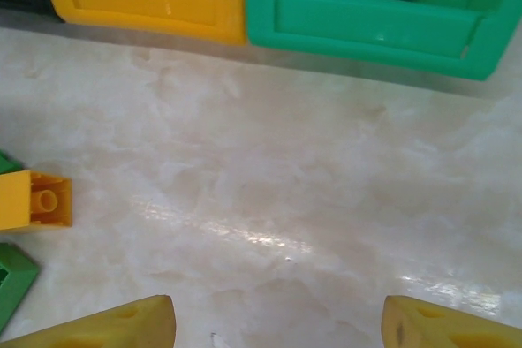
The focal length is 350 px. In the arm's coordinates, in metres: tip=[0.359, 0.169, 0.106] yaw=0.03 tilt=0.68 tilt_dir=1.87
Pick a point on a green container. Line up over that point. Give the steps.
Green container: pixel (382, 28)
Going straight down, the gripper lands at: (314, 282)
Offset right in the image ≈ 0.040 m
Offset up in the image ≈ 0.118 m
Image right, in the arm's axes = (cos(yaw), sin(yaw)) = (cos(0.03), sin(0.03)) = (1.000, 0.030)
Image up, in the arm's axes = (-sin(yaw), cos(yaw)) = (-0.030, 1.000)
Move = offset right * image right + offset up * image up = 0.040 * (1.000, 0.030) + 0.118 * (-0.030, 1.000) = (0.036, 0.119) m
Goal = tip + move = (0.359, 0.169) + (0.036, 0.119) = (0.395, 0.288) m
Distance to move = sqrt(0.036^2 + 0.119^2) = 0.124 m
Lined up before moving (within 0.02 m)? 0.124 >= 0.02, so no
